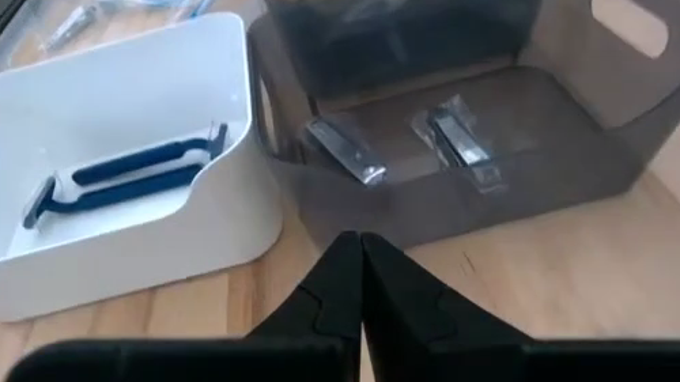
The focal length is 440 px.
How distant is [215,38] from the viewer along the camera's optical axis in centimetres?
26.8

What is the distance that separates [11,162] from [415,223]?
27.6cm

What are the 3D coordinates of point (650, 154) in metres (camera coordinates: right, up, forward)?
(0.143, 0.017, 0.207)

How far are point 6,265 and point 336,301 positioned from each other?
0.19 metres

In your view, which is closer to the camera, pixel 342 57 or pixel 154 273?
pixel 154 273

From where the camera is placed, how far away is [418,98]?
297mm

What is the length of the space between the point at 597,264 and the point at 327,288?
0.580ft

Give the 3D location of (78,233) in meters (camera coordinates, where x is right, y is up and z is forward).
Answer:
(-0.163, -0.026, 0.267)

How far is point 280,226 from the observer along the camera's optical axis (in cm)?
24.0

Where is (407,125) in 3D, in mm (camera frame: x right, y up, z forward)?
(42, 42, 281)

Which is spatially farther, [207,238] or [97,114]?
[97,114]

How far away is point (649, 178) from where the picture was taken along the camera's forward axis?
231 mm

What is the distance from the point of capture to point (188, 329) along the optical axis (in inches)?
8.48

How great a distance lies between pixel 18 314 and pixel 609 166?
1.004 ft

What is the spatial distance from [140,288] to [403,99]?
7.85 inches

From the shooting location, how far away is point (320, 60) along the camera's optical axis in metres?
0.28

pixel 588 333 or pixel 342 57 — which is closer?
pixel 588 333

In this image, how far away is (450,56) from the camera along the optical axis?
296 millimetres

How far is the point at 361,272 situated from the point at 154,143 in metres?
0.27

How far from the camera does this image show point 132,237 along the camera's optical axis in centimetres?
19.6

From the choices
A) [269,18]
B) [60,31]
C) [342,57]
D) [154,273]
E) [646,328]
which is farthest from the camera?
[60,31]

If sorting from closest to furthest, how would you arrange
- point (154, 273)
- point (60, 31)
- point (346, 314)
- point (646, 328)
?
point (346, 314)
point (646, 328)
point (154, 273)
point (60, 31)

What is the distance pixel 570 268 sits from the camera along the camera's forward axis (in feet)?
0.67
